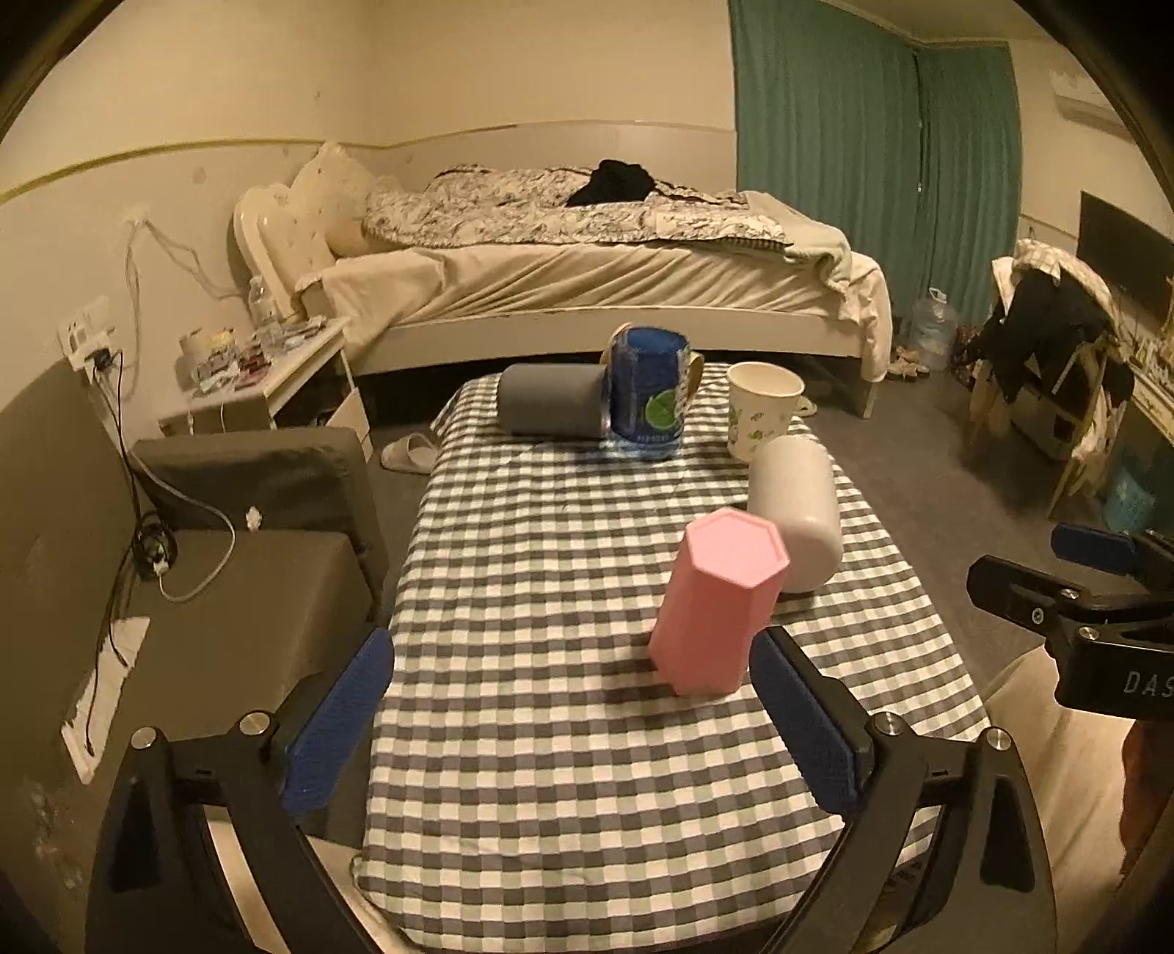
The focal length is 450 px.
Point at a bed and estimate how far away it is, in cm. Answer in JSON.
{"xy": [588, 279], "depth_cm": 118.6}
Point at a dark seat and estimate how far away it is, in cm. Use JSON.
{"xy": [246, 540], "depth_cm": 64.5}
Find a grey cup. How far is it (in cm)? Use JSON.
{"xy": [551, 401], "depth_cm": 41.0}
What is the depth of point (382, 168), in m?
1.965
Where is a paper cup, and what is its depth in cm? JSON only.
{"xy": [764, 408], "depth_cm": 35.6}
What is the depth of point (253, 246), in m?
0.940
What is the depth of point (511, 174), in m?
1.541
